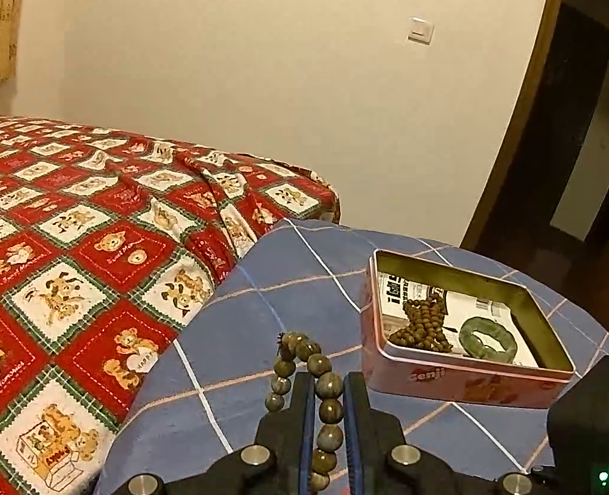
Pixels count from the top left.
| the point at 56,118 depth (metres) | 1.80 |
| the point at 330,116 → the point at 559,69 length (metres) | 2.29 |
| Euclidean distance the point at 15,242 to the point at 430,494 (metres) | 0.44 |
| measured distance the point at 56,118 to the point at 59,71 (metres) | 0.30 |
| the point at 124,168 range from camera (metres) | 0.56 |
